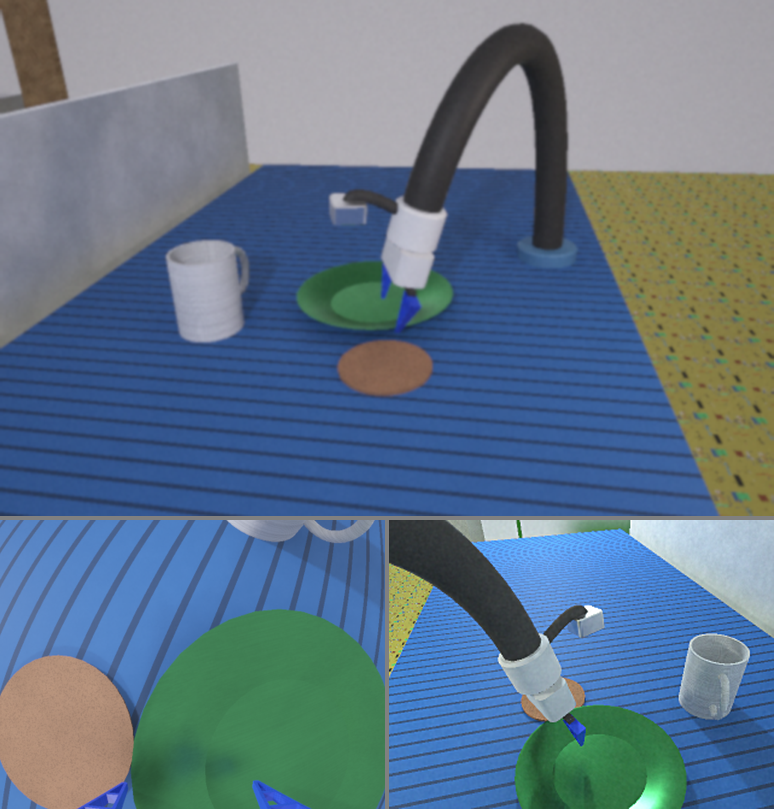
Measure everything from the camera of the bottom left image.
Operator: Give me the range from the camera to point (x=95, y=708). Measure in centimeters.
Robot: Approximately 13.7 cm
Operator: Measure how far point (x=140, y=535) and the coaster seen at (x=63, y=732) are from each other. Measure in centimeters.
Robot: Approximately 14.8 cm
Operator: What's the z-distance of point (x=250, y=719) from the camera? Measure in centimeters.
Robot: Approximately 14.8 cm
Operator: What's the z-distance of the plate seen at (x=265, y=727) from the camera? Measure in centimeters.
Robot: Approximately 14.8 cm
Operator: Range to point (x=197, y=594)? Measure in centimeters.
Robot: Approximately 16.0 cm
